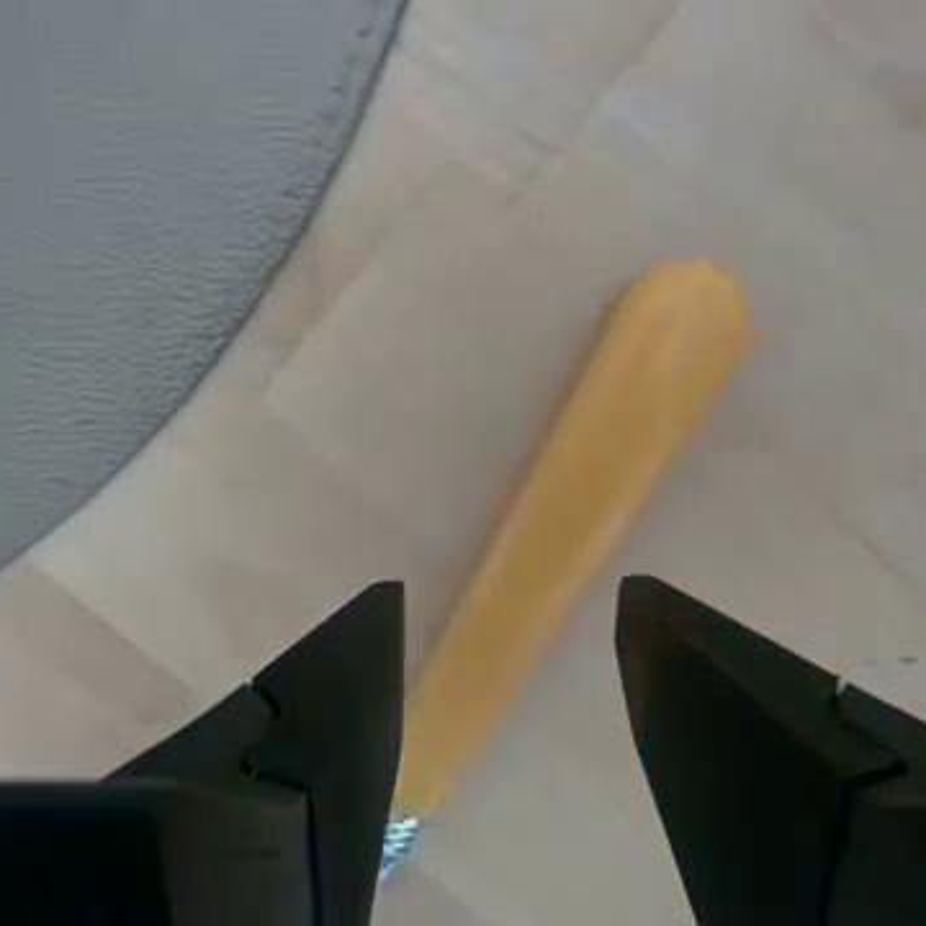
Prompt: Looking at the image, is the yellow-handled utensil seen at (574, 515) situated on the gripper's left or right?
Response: Right

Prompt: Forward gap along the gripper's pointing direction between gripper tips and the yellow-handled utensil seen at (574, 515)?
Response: About 1.9 cm

